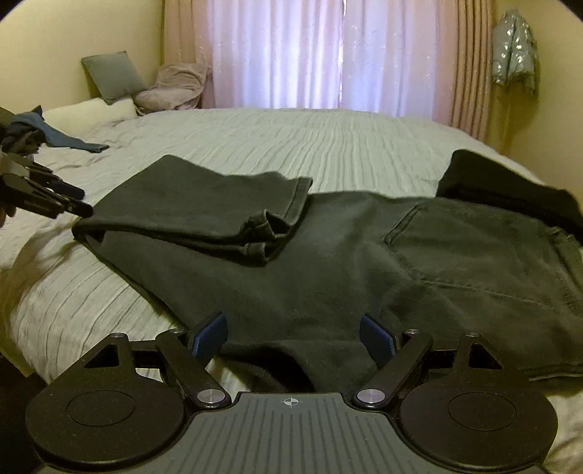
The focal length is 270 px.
| point (316, 78) compared to the pale ribbed bedspread seen at (328, 146), nearer | the pale ribbed bedspread seen at (328, 146) |
